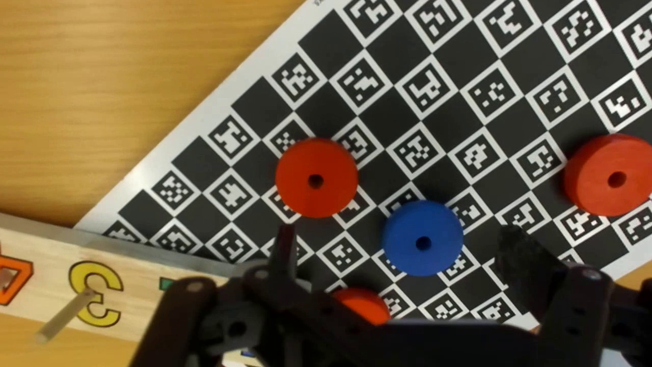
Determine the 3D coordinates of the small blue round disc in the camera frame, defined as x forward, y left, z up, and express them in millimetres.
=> (180, -46, -25)
